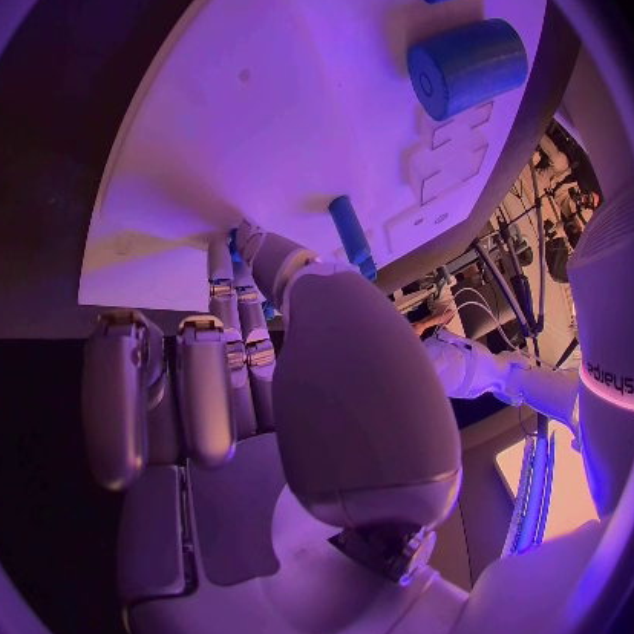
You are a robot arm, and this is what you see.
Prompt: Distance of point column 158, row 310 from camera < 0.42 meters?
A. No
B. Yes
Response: B.

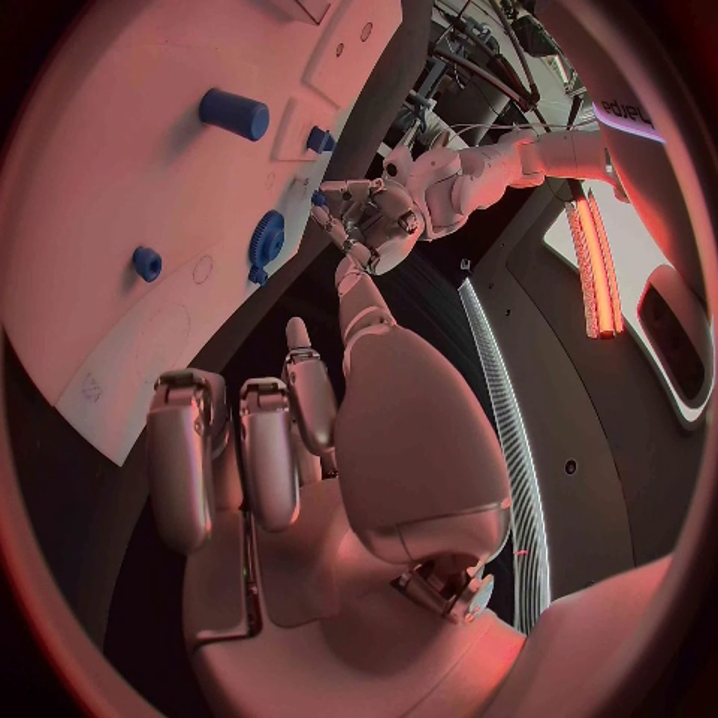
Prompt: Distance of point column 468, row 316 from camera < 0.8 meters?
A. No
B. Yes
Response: A.

